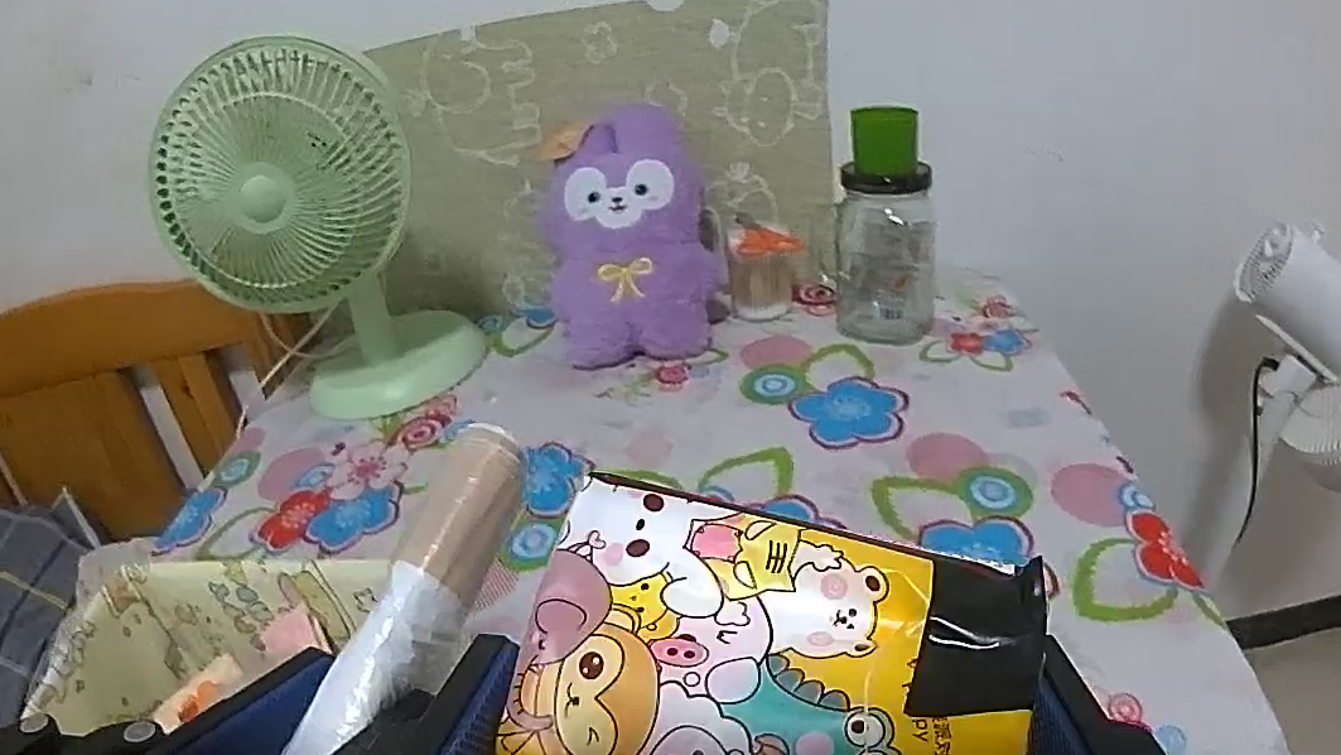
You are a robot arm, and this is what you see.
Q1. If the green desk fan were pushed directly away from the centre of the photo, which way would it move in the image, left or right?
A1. left

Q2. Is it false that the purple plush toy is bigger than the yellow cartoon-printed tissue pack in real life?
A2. no

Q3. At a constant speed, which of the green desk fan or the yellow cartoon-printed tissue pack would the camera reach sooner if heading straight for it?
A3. the yellow cartoon-printed tissue pack

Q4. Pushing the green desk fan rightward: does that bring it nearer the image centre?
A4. yes

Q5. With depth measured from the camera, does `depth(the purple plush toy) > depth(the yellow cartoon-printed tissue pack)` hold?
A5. yes

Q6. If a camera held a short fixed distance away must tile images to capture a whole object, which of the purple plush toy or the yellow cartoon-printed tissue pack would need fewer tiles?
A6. the yellow cartoon-printed tissue pack

